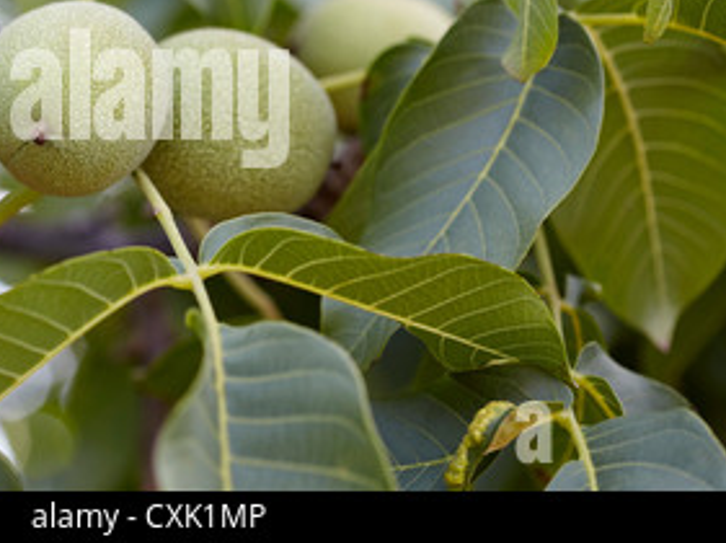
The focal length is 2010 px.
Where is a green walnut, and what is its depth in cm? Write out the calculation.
Location: (238, 127)
Opposite edges: (213, 29), (262, 210)
Apparent size = sqrt((262 - 213)**2 + (210 - 29)**2) = 188 px
True size ~ 4.4 cm
Depth = focal length * true size / apparent size = 2010 * 4.4 / 188 = 47.0 cm
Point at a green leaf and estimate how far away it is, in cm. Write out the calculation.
Location: (412, 296)
Opposite edges: (226, 244), (559, 340)
Apparent size = sqrt((559 - 226)**2 + (340 - 244)**2) = 347 px
True size ~ 7.1 cm
Depth = focal length * true size / apparent size = 2010 * 7.1 / 347 = 41.1 cm
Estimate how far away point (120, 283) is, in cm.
40.2
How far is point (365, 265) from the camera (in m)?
0.41
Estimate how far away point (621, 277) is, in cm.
49.4
